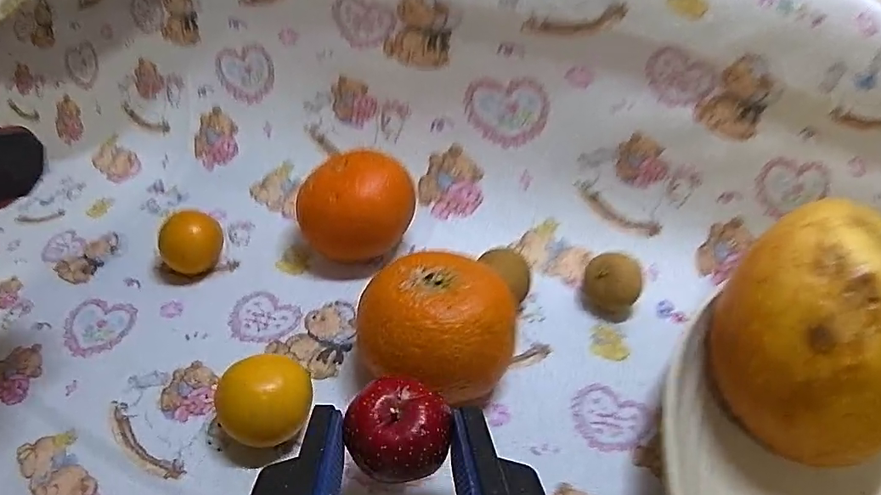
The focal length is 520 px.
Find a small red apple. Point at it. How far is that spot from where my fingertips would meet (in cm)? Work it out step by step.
Where the fingertips would meet: pixel (401, 429), depth ~ 12.9 cm
Small red apple: pixel (398, 424), depth ~ 11.2 cm
Forward = object depth - fingertip depth = 11.2 - 12.9 = -1.7 cm
Right of the fingertips ~ -0.1 cm
Down from the fingertips ~ -0.6 cm
Straight-line distance = sqrt(forward**2 + right**2 + down**2) = sqrt((-1.7)**2 + (-0.1)**2 + (-0.6)**2) = 1.8 cm
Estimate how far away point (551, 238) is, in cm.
22.3
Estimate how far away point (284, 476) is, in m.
0.09
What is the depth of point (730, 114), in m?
0.17
